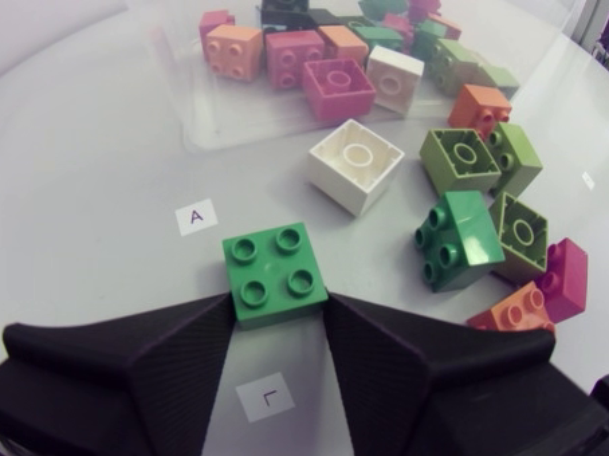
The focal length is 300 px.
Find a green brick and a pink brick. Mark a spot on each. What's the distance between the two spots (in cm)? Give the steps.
Green brick: pixel (271, 266), depth ≈ 10.2 cm
Pink brick: pixel (337, 86), depth ≈ 13.6 cm
Difference across the image ≈ 8.6 cm
Depth difference = 13.6 − 10.2 = 3.4 cm
Straight-line distance = √(difference across the image² + depth difference²) = √(8.6² + 3.4²) = 9.2 cm
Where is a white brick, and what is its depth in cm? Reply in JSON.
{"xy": [354, 158], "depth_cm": 13.0}
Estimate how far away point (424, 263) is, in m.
0.121
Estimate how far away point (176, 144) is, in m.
0.163
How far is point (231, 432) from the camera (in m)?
0.091
